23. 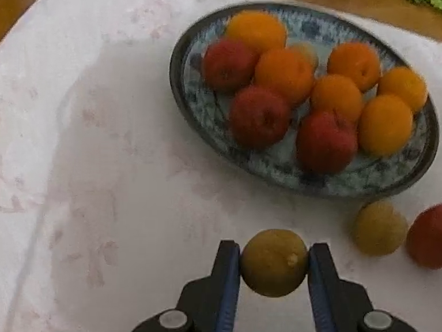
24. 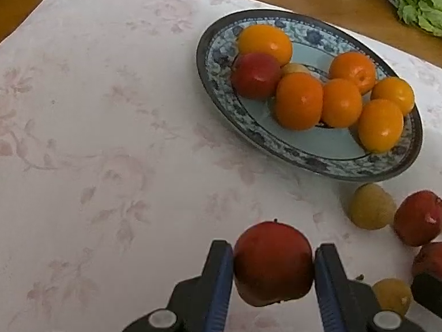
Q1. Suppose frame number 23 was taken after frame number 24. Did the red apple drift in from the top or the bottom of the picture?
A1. the top

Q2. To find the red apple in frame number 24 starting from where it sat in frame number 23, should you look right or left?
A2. left

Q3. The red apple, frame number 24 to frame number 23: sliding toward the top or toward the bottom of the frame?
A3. toward the bottom

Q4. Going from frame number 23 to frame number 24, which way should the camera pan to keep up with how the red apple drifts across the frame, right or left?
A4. left

